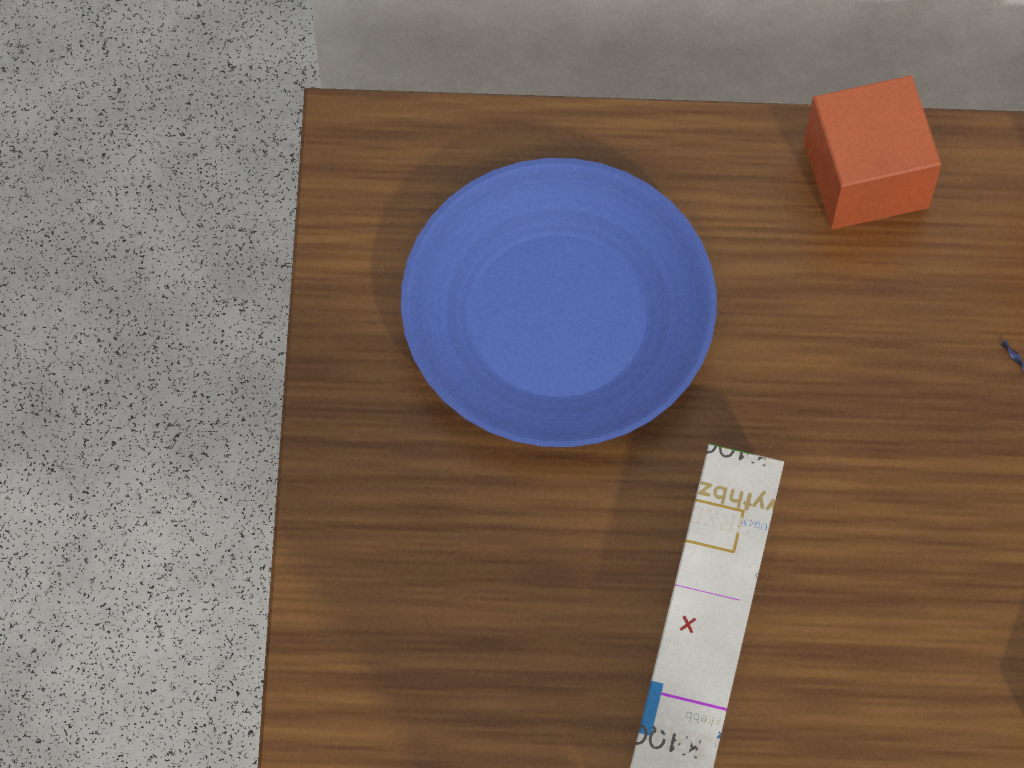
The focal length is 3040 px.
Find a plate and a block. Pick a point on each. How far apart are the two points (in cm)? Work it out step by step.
Plate: at (558, 302), depth: about 158.8 cm
Block: at (871, 152), depth: about 156.6 cm
Offset in the image plane: about 17.8 cm
Depth offset = 158.8 - 156.6 = 2.2 cm
Total distance = sqrt(offset in the image plane^2 + depth offset^2) = sqrt(17.8^2 + 2.2^2) = 17.9 cm
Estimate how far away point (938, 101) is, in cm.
187.7
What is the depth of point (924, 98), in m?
1.874
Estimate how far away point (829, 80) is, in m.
1.857
